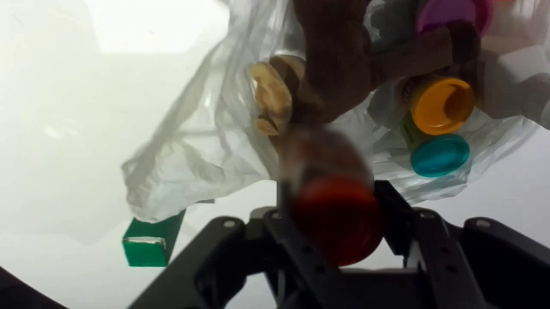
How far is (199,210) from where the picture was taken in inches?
15.36

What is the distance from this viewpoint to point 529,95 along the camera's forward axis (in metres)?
0.22

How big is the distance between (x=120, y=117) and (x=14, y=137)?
4.63 inches

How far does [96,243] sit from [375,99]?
1.292ft

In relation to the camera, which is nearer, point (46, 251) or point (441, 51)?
point (441, 51)

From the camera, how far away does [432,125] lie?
0.916 ft

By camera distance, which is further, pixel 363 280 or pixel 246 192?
pixel 246 192

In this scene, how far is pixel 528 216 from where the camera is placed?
1.399 ft

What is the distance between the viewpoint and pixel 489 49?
0.817ft

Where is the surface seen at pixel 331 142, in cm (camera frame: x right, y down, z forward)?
(3.4, -0.9, 19.4)

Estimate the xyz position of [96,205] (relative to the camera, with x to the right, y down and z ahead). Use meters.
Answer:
(-0.220, 0.060, 0.384)

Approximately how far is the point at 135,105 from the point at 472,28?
0.961ft

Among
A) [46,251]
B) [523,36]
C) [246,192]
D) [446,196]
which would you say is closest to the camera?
[523,36]

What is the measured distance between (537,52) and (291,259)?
255 mm

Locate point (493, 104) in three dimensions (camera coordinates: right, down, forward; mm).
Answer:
(176, -43, 257)

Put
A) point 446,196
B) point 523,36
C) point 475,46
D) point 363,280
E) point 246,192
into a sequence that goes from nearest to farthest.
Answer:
point 363,280 < point 475,46 < point 523,36 < point 446,196 < point 246,192

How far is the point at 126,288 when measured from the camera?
1.553ft

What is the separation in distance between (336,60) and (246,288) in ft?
1.24

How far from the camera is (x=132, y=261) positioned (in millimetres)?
266

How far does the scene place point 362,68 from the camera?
240mm

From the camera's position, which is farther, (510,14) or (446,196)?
(446,196)

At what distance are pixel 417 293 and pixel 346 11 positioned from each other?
204 mm

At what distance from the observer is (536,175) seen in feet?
1.27
